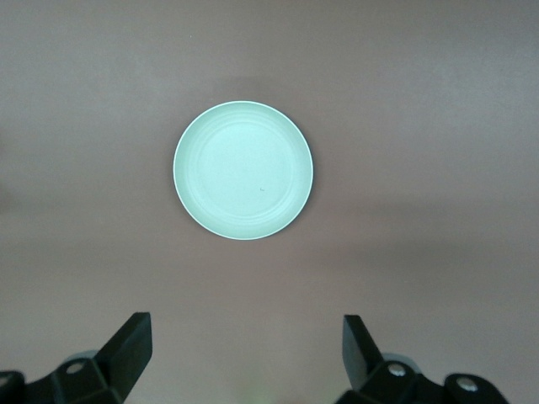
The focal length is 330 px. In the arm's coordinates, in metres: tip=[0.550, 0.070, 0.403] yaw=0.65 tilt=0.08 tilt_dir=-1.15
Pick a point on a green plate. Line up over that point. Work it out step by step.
Green plate: at (242, 168)
Where the gripper would land: (267, 193)
Gap right in the image ≈ -0.041 m
Gap up in the image ≈ 0.041 m
Image right, in the arm's axes = (cos(yaw), sin(yaw)) = (cos(0.65), sin(0.65)) = (0.796, 0.605)
Image up, in the arm's axes = (-sin(yaw), cos(yaw)) = (-0.605, 0.796)
Move = gap right * image right + gap up * image up = -0.041 * (0.796, 0.605) + 0.041 * (-0.605, 0.796) = (-0.057, 0.008) m
Target = tip + move = (0.550, 0.070) + (-0.057, 0.008) = (0.493, 0.078) m
Distance to move = sqrt((-0.057)^2 + 0.008^2) = 0.058 m
Lined up already (within 0.02 m)? 0.058 >= 0.02, so no
